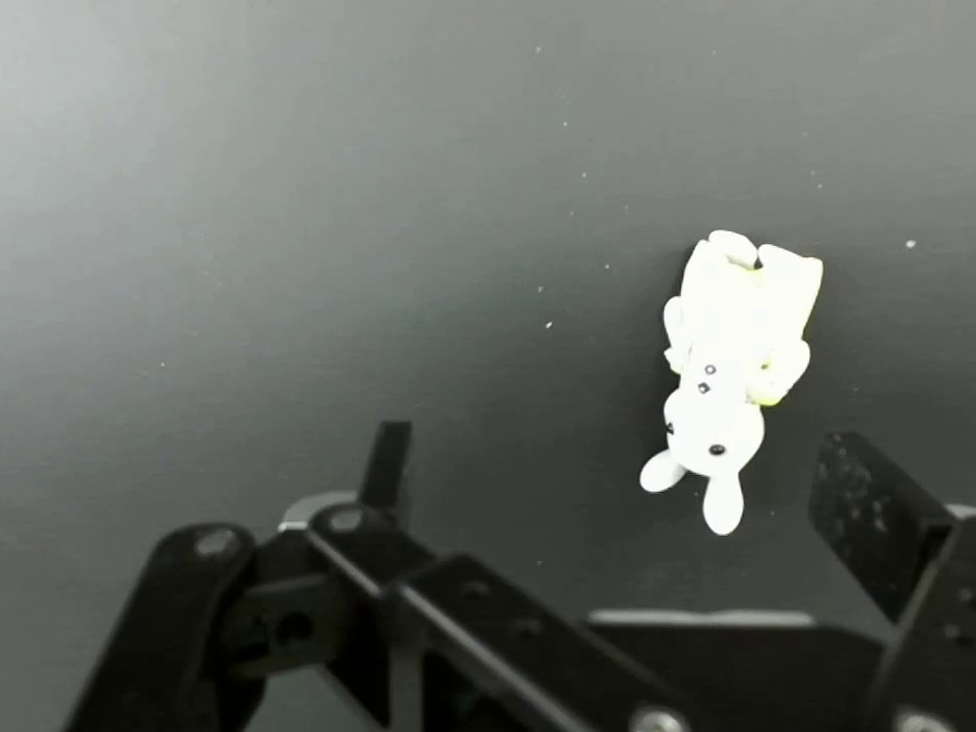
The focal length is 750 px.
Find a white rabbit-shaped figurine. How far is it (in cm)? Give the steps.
Location: (738, 313)
Opposite edges: (693, 470), (765, 245)
Size in the image = sqrt((765 - 693)^2 + (470 - 245)^2) = 236 px
Real size: about 8.0 cm
Depth = focal length * real size / size in the image = 750 * 8.0 / 236 = 25.4 cm
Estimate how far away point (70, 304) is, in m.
0.275
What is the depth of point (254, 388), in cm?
27.9
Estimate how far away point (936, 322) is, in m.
0.252
